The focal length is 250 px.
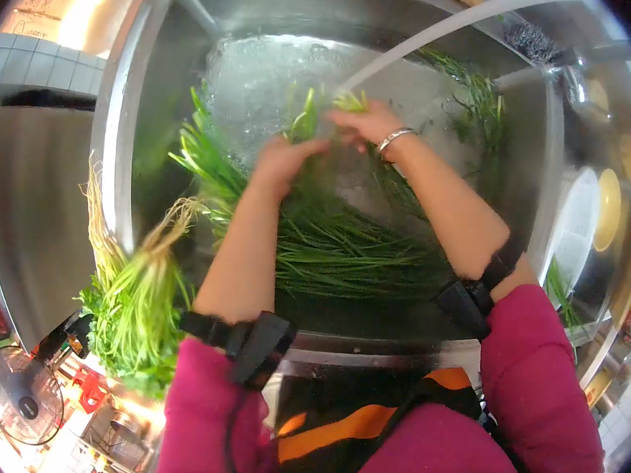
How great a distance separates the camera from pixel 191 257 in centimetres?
38.9

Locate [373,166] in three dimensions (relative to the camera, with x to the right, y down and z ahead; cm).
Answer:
(8.3, -10.2, 34.2)

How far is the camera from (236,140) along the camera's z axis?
1.031 feet

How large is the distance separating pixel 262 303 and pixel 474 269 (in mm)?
223

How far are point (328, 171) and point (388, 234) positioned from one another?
0.122 metres

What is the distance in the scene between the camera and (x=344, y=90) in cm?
29.5

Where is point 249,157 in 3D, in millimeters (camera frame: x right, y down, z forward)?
(-89, -109, 320)

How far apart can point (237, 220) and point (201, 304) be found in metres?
0.096

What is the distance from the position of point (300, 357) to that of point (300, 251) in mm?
140

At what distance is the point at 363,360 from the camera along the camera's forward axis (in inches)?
11.00

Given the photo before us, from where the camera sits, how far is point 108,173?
0.212m

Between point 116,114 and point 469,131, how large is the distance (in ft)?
1.632

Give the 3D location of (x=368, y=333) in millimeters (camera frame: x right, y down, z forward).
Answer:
(73, 131, 317)

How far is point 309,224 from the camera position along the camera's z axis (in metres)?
0.334

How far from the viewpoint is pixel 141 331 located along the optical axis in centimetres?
22.4

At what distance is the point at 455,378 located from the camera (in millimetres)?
218

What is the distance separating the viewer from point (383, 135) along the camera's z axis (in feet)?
0.881
